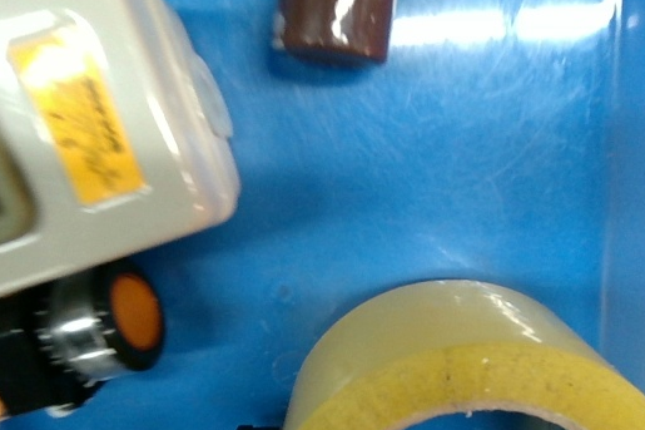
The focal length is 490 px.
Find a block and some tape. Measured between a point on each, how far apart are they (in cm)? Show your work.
Block: pixel (333, 14), depth ≈ 11.1 cm
Tape: pixel (484, 391), depth ≈ 10.4 cm
Offset in the image plane ≈ 9.1 cm
Depth offset = 11.1 − 10.4 = 0.7 cm
Straight-line distance = √(offset in the image plane² + depth offset²) = √(9.1² + 0.7²) = 9.1 cm
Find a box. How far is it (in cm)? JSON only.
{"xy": [46, 141], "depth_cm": 9.4}
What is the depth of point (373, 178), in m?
0.147
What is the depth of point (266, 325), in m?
0.161
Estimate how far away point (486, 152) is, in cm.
14.6
